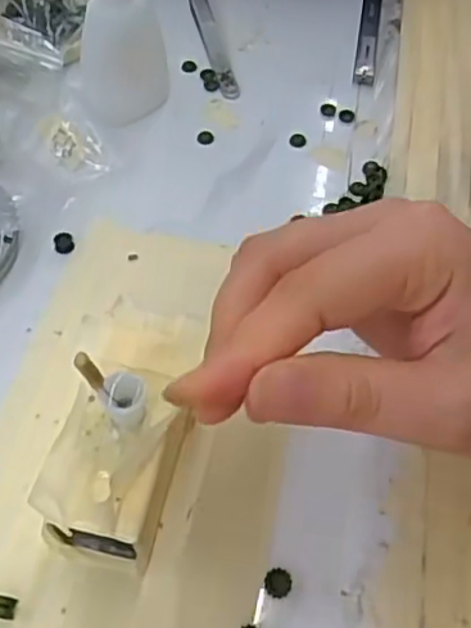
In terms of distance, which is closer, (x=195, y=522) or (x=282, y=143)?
(x=195, y=522)

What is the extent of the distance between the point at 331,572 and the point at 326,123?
21.8cm

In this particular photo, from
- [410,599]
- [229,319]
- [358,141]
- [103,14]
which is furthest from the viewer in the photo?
[358,141]

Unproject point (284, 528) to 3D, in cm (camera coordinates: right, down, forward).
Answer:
(1.6, 7.2, 25.8)

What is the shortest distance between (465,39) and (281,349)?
29.9 cm

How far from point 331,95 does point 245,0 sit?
0.097m

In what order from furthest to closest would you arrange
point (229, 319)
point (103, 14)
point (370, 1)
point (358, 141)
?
point (370, 1) > point (358, 141) > point (103, 14) > point (229, 319)

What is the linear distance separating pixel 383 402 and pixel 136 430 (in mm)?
90

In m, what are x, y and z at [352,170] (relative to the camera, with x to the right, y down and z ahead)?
(0.057, -0.071, 0.354)

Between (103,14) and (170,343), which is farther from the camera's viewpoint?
(103,14)

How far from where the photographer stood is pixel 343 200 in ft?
1.120

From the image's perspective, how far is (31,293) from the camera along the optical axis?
12.27 inches

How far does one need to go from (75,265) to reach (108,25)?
11.2cm

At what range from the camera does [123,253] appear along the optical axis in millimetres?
323

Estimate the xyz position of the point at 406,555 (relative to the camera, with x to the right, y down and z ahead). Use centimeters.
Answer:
(5.7, 8.0, 25.7)

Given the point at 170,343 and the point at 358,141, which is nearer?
the point at 170,343

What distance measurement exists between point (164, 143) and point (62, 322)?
11.2 cm

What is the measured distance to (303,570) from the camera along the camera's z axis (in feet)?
0.831

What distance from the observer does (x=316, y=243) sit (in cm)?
20.3

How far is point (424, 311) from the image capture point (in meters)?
0.204

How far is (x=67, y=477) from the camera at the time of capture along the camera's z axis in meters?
0.232

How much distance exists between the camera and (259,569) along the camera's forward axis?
0.252m

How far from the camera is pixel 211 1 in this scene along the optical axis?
16.63 inches
